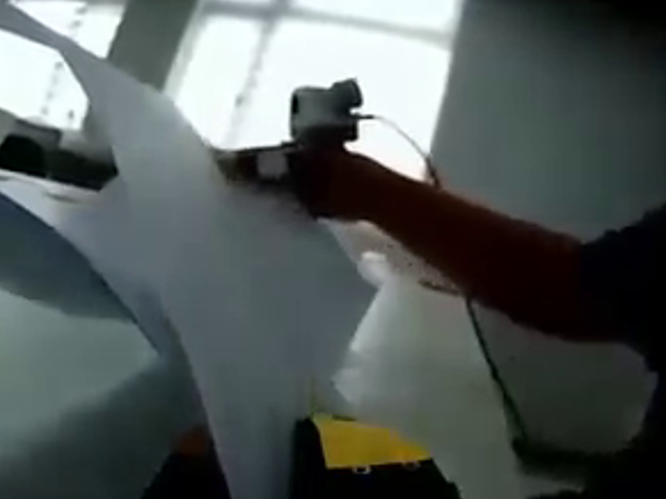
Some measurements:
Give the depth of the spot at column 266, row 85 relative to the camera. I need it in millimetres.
2633
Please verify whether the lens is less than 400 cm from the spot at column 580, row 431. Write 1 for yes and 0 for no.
1
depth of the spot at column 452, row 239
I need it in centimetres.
46.6
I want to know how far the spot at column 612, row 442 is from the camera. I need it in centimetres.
197.7
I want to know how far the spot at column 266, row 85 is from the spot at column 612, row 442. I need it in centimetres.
268.7
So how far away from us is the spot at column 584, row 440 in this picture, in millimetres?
2012
